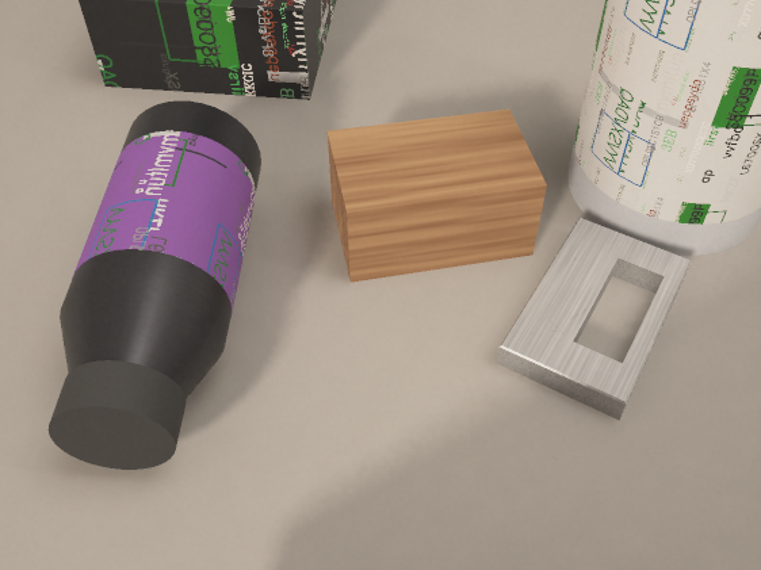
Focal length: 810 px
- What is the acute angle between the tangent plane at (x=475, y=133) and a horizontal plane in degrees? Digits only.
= 0
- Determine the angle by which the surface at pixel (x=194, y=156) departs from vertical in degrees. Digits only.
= 69
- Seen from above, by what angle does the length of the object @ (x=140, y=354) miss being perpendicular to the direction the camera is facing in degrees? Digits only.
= 88
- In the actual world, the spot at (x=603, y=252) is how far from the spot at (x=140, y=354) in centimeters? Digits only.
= 15
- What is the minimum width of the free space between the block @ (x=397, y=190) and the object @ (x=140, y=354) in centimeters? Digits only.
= 2
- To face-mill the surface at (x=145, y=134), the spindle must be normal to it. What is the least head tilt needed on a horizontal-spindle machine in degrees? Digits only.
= 66
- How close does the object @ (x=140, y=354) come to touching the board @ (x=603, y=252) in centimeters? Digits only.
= 8
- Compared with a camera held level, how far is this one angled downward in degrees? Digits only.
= 49
